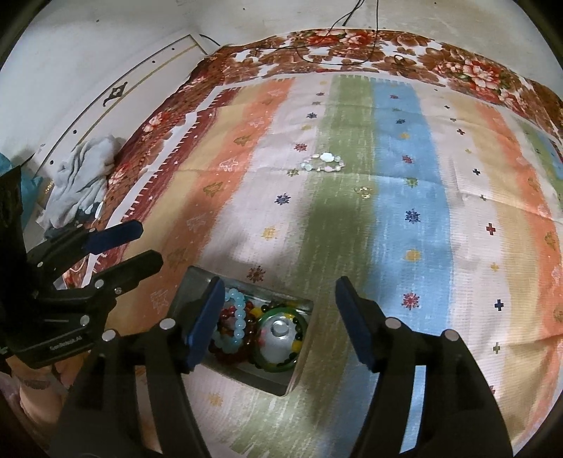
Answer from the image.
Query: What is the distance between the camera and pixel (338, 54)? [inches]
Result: 22.7 inches.
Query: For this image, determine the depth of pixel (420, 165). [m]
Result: 0.294 meters.
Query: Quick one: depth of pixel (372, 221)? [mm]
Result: 270 millimeters.
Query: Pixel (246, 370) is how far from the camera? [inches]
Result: 8.1 inches.
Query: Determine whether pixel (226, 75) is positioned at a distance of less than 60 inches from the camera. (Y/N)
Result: Y.
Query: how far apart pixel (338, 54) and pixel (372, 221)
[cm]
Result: 69.3 centimeters.
